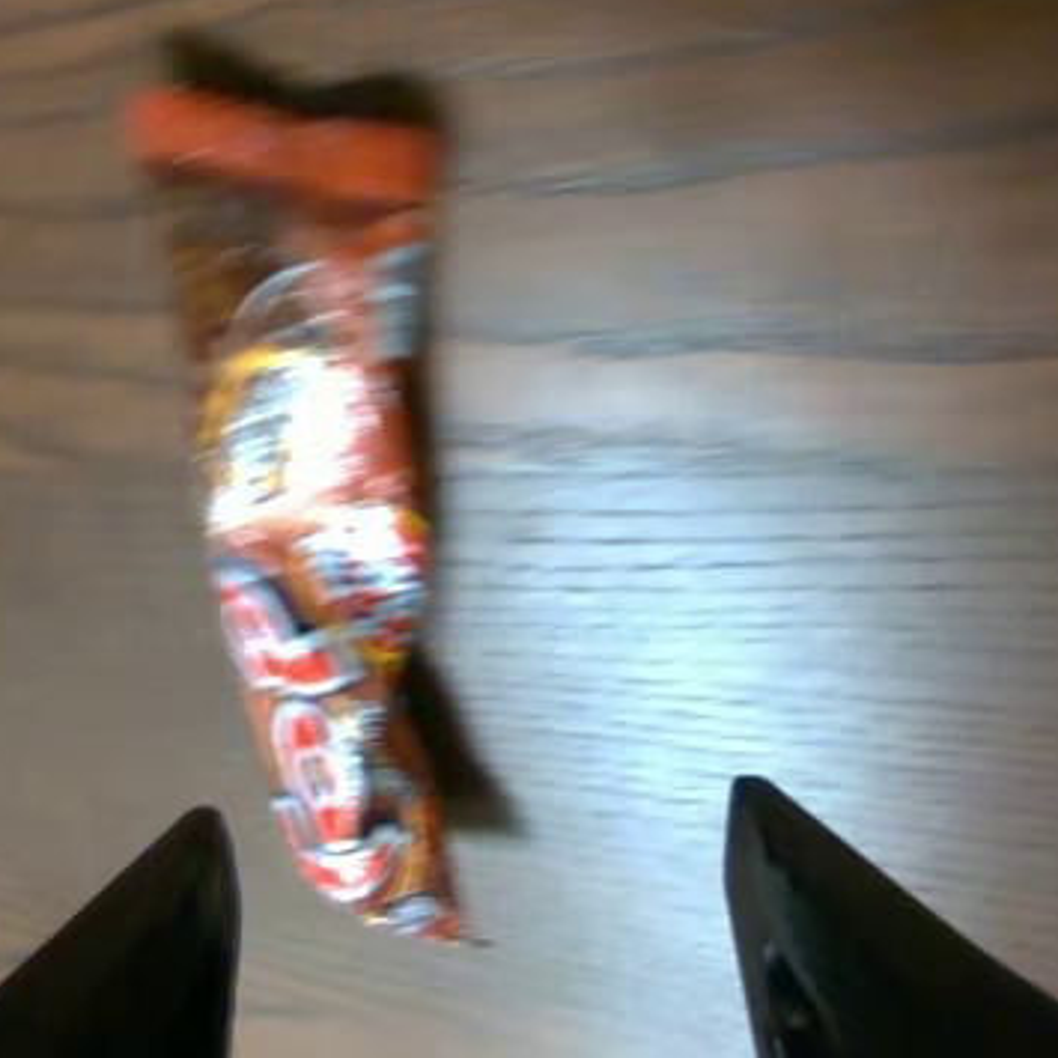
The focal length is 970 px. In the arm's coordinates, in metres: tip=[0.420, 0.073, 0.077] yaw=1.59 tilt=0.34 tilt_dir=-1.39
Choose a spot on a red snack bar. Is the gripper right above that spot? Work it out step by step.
Red snack bar: at (296, 192)
Spot straight below the gripper: (620, 498)
Offset right in the picture ~ -0.051 m
Offset up in the picture ~ 0.051 m
Picture right, in the arm's axes = (cos(yaw), sin(yaw)) = (cos(1.59), sin(1.59)) = (-0.019, 1.000)
Picture up, in the arm's axes = (-sin(yaw), cos(yaw)) = (-1.000, -0.019)
Move = offset right * picture right + offset up * picture up = -0.051 * (-0.019, 1.000) + 0.051 * (-1.000, -0.019) = (-0.050, -0.052) m
Goal = tip + move = (0.420, 0.073) + (-0.050, -0.052) = (0.370, 0.021) m
Length of the move = sqrt((-0.050)**2 + (-0.052)**2) = 0.072 m
Lined up (within 0.02 m)? 0.072 >= 0.02, so no
